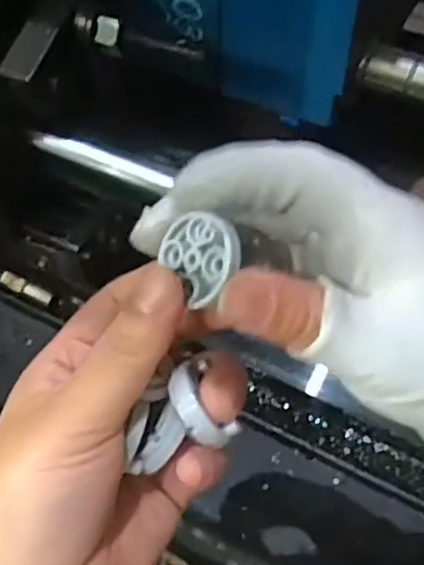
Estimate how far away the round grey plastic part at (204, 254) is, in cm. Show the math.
Opposite edges: (170, 225), (218, 296)
Real size ≈ 2.6 cm
Size in pixels = √((218 - 170)² + (296 - 225)²) = 86 px
Focal length ≈ 650 px
Depth = focal length · real size / size in pixels = 650 · 2.6 / 86 = 19.7 cm
